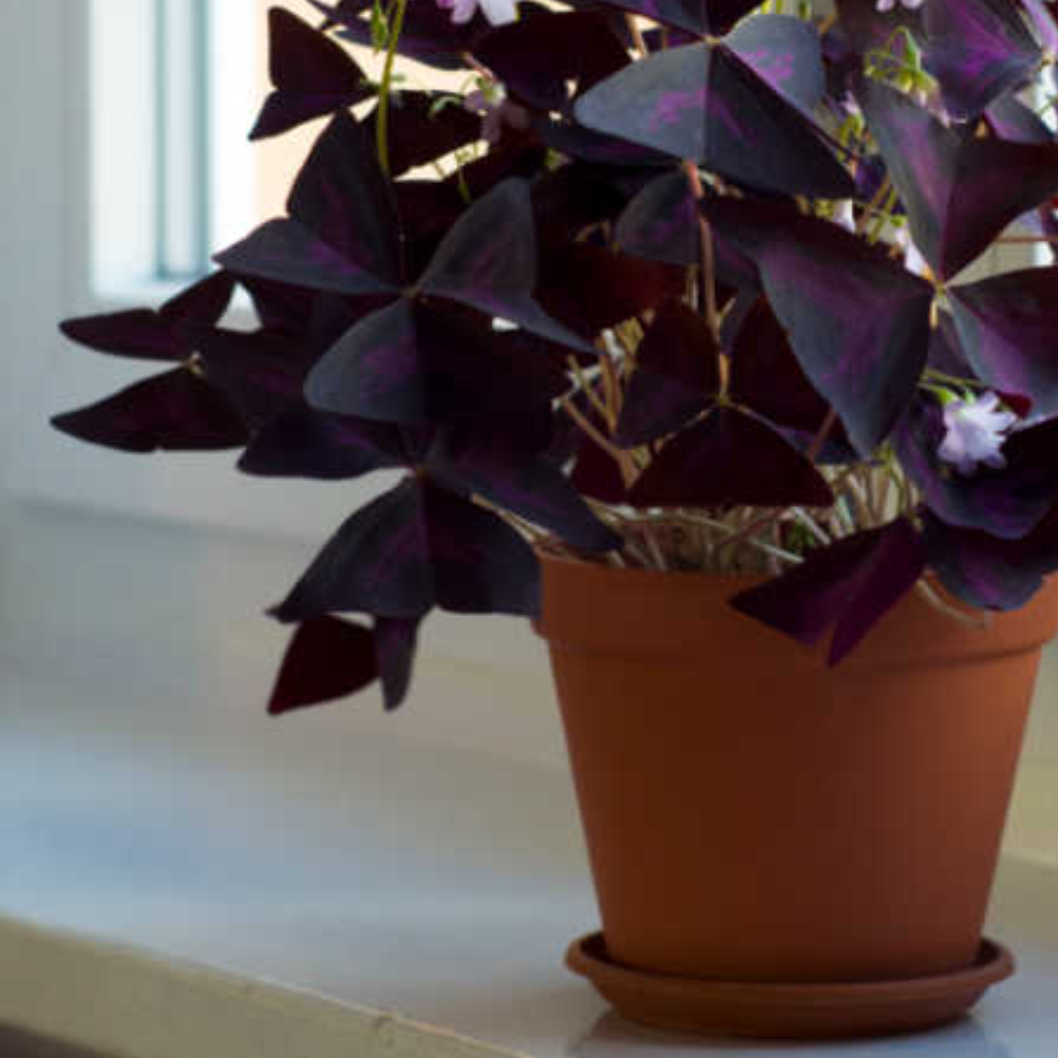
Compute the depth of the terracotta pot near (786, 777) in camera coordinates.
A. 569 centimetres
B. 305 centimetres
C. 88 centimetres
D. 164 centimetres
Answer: C
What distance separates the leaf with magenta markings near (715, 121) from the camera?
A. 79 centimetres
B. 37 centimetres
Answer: A
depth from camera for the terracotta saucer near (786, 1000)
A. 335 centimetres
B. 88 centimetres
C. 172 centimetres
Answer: B
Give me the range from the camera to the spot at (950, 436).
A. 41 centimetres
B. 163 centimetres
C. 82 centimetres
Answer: C
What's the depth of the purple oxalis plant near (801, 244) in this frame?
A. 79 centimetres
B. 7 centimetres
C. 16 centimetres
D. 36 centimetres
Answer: A
